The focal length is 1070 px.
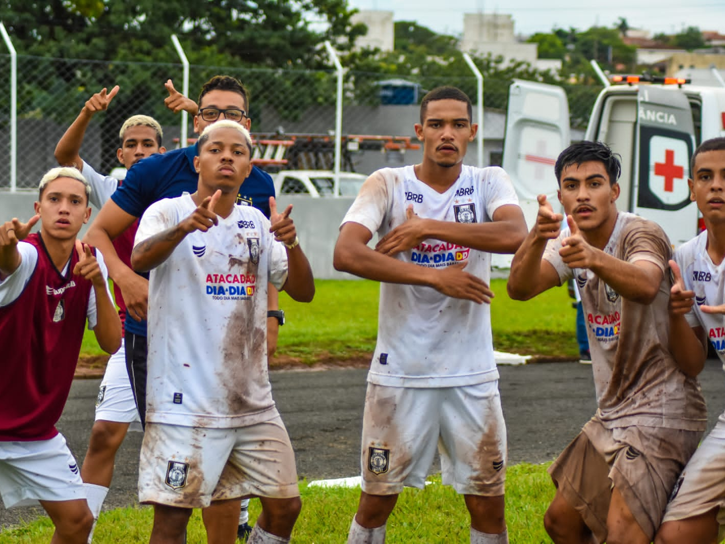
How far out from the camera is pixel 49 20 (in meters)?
24.2

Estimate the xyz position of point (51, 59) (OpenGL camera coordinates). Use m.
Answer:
(-4.26, 2.91, -14.54)

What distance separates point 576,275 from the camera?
473cm

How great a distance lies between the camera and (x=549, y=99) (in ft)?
42.6

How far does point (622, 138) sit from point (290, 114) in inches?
227

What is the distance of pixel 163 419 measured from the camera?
4.46 meters

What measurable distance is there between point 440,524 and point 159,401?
82.3 inches

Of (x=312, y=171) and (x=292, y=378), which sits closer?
(x=292, y=378)

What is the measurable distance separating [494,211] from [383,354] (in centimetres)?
84

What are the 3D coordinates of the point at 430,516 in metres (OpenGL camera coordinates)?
(0.39, -1.38, -6.03)

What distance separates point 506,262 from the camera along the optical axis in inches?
588

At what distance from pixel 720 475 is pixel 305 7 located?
24.8m

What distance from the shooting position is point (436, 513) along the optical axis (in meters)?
6.08

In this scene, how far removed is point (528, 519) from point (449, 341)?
1.57 meters

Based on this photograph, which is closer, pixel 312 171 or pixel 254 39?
pixel 312 171

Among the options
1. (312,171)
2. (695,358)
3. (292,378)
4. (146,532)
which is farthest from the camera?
(312,171)

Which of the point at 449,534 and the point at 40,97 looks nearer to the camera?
the point at 449,534

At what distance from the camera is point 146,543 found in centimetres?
541

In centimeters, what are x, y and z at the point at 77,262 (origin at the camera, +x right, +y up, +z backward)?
(-122, 4, -455)

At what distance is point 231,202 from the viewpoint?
15.3 feet

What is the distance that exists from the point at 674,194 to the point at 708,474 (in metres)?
7.12

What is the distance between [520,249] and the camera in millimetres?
4471

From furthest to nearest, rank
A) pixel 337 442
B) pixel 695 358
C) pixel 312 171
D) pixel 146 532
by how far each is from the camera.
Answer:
pixel 312 171 > pixel 337 442 > pixel 146 532 > pixel 695 358
